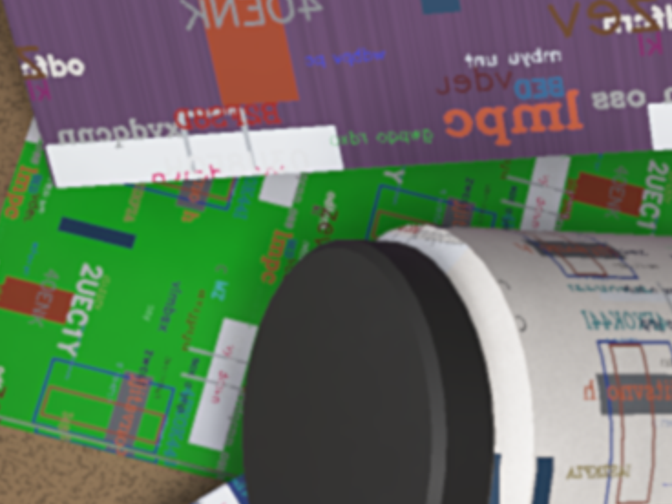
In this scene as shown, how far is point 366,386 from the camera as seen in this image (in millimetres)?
426

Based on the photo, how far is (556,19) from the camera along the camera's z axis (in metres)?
0.49

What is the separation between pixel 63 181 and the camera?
542mm

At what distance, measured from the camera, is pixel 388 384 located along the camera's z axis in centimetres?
41.9

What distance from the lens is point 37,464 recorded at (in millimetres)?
549

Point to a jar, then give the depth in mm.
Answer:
(576, 433), 415 mm

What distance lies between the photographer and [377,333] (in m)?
0.42
